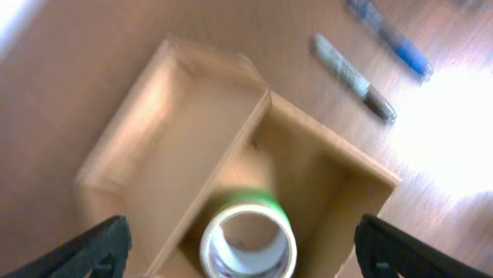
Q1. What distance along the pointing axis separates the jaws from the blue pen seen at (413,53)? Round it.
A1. about 26 centimetres

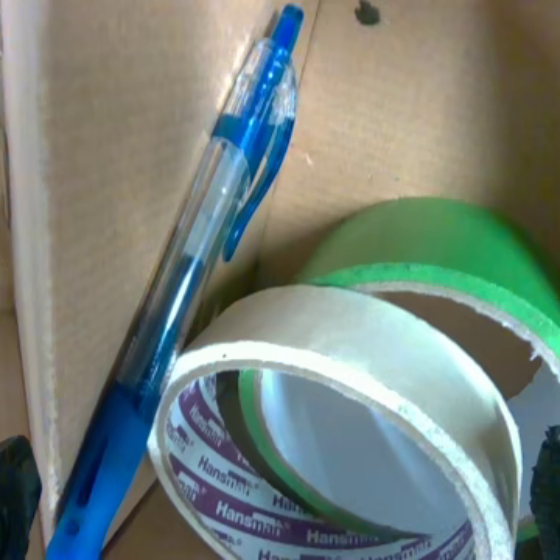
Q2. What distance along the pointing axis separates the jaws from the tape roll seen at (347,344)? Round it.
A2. about 1 centimetre

